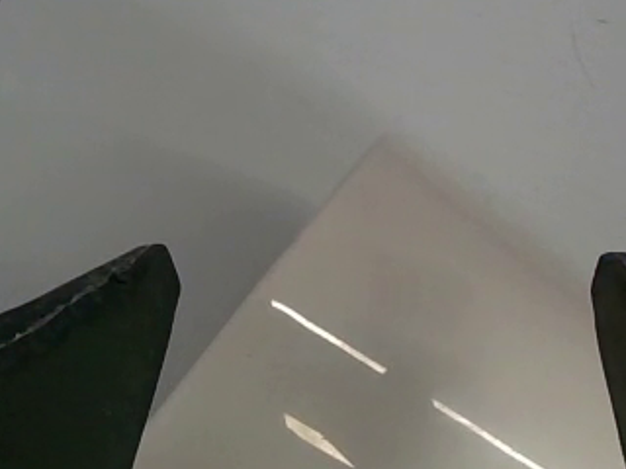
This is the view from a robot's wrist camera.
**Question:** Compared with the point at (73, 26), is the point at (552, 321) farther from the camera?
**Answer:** No.

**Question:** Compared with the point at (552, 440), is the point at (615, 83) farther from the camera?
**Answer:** Yes.

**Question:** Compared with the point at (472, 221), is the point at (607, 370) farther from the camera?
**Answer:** No.

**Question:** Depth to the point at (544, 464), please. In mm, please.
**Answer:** Approximately 187 mm.

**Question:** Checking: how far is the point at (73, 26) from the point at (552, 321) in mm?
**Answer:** Approximately 328 mm.

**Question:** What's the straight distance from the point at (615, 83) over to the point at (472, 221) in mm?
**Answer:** Approximately 290 mm.

